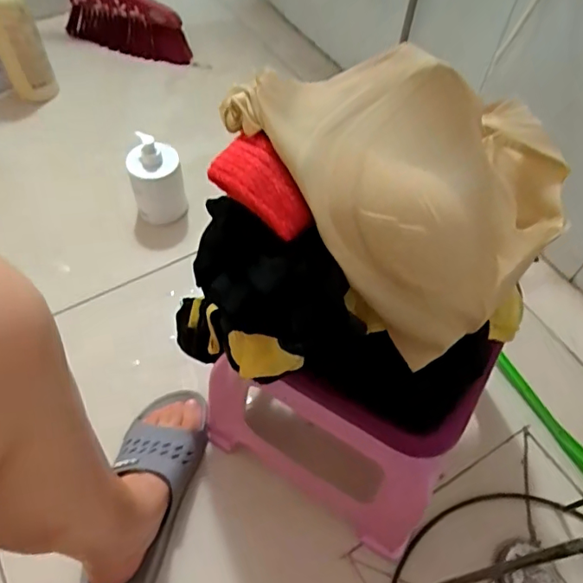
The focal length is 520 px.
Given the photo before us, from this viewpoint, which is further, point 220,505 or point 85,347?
point 85,347

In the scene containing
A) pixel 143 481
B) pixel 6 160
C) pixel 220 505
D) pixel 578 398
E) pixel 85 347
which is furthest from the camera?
pixel 6 160

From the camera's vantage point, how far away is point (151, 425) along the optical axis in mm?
678

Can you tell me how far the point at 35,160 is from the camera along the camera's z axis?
0.995 meters

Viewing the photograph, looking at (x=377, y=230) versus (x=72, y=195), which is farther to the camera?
(x=72, y=195)

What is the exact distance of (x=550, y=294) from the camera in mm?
851

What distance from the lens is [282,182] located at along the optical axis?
337 millimetres

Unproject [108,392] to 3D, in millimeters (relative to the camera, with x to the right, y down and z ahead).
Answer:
(-277, 153, 796)

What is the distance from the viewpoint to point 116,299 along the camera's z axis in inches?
33.05

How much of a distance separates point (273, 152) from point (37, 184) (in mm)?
840

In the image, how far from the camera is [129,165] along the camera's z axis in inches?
31.67

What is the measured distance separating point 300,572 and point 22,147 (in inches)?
34.12

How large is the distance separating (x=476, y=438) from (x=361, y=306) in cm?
45.0

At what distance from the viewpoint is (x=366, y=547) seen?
64.1 cm

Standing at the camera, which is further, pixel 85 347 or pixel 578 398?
pixel 85 347

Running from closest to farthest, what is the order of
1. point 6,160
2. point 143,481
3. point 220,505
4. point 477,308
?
point 477,308
point 143,481
point 220,505
point 6,160

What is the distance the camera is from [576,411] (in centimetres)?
73.7

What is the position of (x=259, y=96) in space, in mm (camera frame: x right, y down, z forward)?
(-21, -126, 339)

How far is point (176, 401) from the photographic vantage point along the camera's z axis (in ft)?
2.333

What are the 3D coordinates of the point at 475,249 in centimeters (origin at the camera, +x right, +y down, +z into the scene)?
(12.4, -2.8, 35.4)

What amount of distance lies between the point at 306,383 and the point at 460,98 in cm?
24.0

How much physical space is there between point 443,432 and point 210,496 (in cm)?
35.5

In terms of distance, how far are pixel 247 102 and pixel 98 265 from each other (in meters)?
0.596
